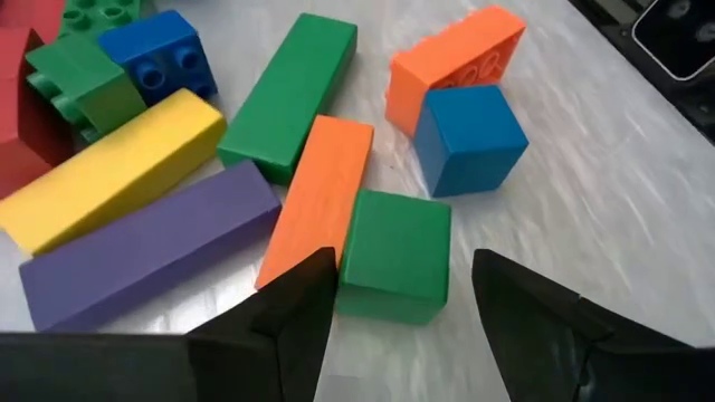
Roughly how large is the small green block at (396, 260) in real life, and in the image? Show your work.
Actual span ≈ 3.8 cm
Endpoints: (388, 319), (406, 196)
Span in the image = sqrt((406 - 388)^2 + (319 - 196)^2) = 124 px
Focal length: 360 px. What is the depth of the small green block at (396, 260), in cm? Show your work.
Depth = focal length * actual span / span in the image = 360 * 3.8 / 124 = 11.0 cm
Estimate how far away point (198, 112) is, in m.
0.14
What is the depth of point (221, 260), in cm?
12.5
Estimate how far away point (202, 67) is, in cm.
15.0
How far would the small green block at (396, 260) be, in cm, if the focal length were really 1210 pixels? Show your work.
Depth = focal length * actual span / span in the image = 1210 * 3.8 / 124 = 37.1 cm
